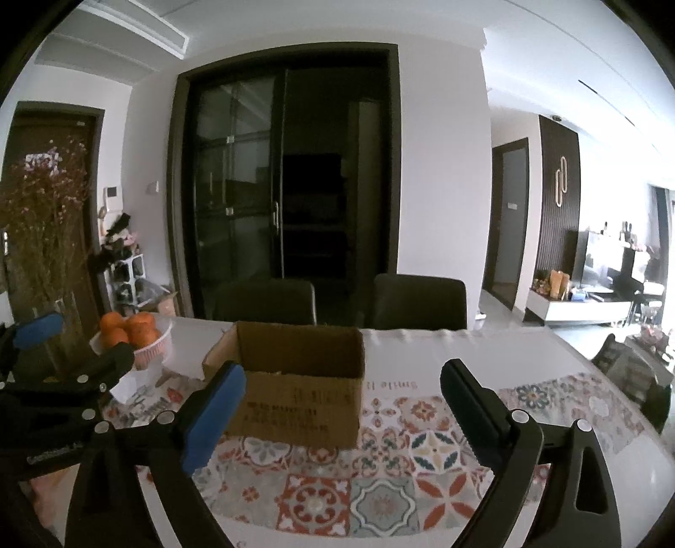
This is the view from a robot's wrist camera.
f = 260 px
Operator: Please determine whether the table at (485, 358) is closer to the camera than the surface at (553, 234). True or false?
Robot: true
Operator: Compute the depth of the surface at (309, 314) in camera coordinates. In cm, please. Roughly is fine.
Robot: It's about 81 cm away.
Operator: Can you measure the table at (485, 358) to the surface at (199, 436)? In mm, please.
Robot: Close to 683 mm.
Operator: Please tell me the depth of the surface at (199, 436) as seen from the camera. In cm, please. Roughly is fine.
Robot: About 7 cm.
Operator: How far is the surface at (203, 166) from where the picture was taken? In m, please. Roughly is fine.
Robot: 1.47 m, roughly.
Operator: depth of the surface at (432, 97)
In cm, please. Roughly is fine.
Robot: 117 cm.
